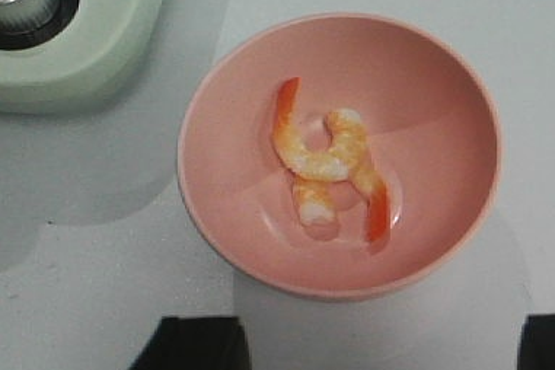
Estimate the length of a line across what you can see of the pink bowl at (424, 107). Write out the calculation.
Actual size ≈ 13.1 cm
Edges: (178, 156), (498, 156)
Size in pixels = 498 - 178 = 320 px
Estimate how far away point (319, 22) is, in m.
0.327
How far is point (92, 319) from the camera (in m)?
0.326
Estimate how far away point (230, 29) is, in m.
0.400
